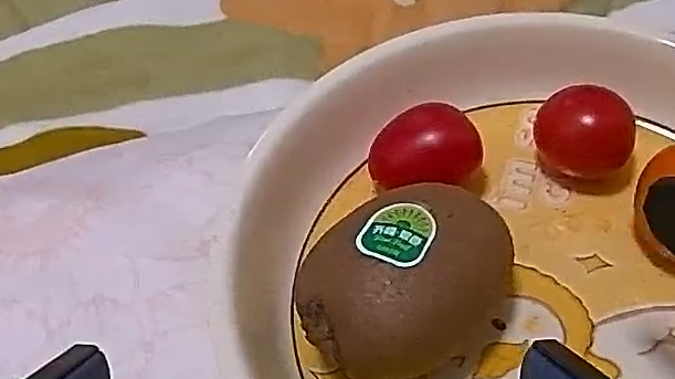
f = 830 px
<question>Find which of the white plate at pixel [473, 64] and the kiwi at pixel [399, 283] lies farther from the camera. Use a full sentence.</question>
<answer>Looking at the white plate at pixel [473, 64] and the kiwi at pixel [399, 283], the one further back is the white plate.</answer>
<question>For a two-finger grasp, how wide is the kiwi at pixel [399, 283]? Use a full sentence.</question>
<answer>To grasp the kiwi at pixel [399, 283], the gripper must open about 6 cm.</answer>
<question>Based on this photo, what's the distance between the white plate at pixel [473, 64] and the kiwi at pixel [399, 283]? Use a full sentence.</question>
<answer>The distance separating the white plate at pixel [473, 64] and the kiwi at pixel [399, 283] is roughly 11 cm.</answer>
